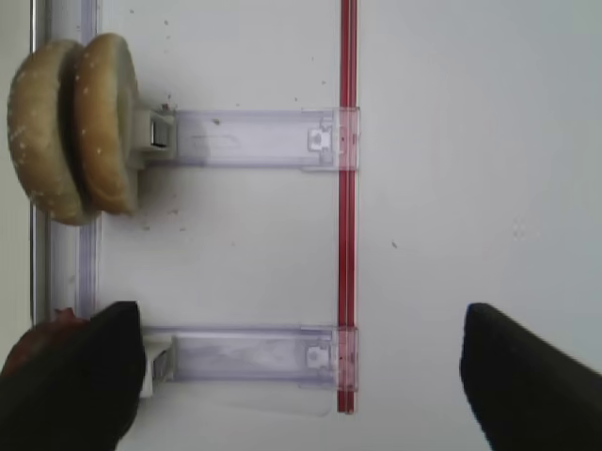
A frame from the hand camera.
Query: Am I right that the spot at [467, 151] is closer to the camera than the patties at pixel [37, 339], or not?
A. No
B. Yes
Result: A
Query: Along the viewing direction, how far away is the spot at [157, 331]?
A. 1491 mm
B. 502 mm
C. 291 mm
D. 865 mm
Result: C
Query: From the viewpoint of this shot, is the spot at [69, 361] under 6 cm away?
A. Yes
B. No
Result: B
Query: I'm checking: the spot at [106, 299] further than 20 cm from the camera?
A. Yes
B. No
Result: A
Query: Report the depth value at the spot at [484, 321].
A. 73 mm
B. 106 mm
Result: B
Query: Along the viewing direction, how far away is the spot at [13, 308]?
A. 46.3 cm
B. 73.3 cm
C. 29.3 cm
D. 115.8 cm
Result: C
